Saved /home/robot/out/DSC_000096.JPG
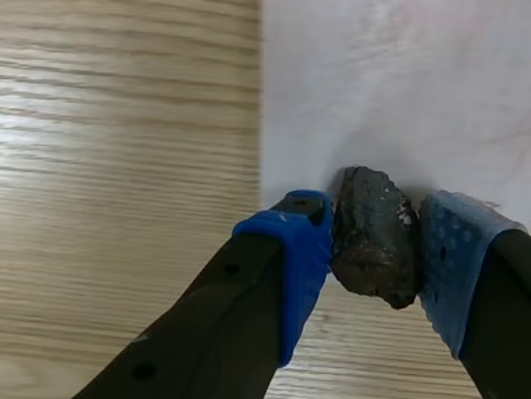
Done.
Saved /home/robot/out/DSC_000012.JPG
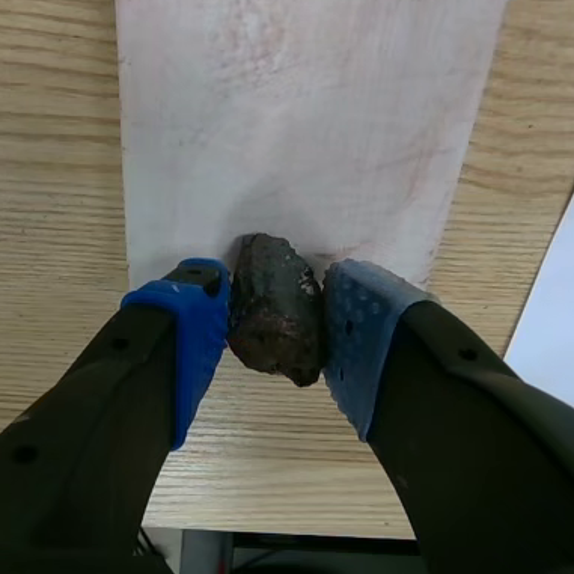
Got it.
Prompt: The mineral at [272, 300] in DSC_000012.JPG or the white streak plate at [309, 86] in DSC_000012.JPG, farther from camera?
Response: The mineral is further.

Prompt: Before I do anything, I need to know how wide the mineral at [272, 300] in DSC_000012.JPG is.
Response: That'd be about 0.8 inches.

